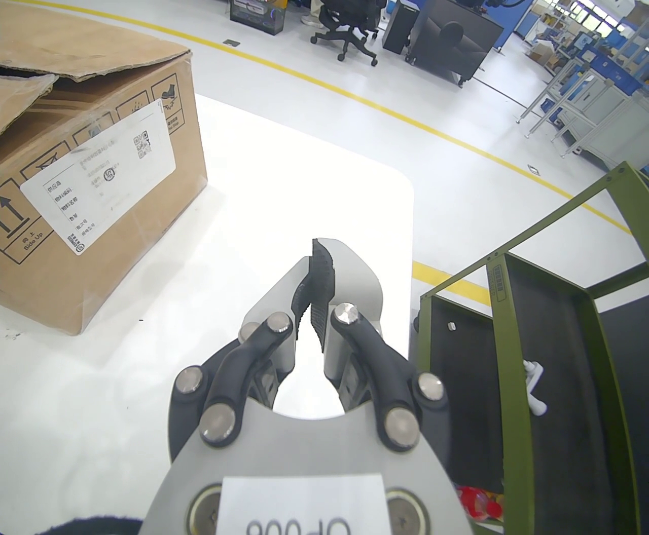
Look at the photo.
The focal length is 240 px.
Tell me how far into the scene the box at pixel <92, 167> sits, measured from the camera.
17.1 cm
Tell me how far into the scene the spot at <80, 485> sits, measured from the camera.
17.0 cm
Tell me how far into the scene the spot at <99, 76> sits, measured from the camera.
16.6 cm
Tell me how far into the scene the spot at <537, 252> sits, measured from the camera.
150.3 cm
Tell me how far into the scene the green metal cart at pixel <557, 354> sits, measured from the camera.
57.6 cm
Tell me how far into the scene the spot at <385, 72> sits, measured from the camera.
227.8 cm
